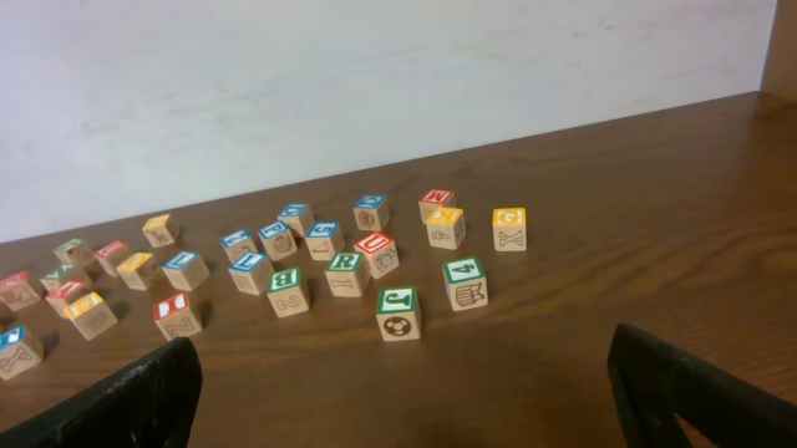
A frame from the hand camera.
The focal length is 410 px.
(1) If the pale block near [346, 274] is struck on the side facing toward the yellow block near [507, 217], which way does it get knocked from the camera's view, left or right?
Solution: Left
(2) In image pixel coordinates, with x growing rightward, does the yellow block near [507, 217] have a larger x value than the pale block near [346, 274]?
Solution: Yes
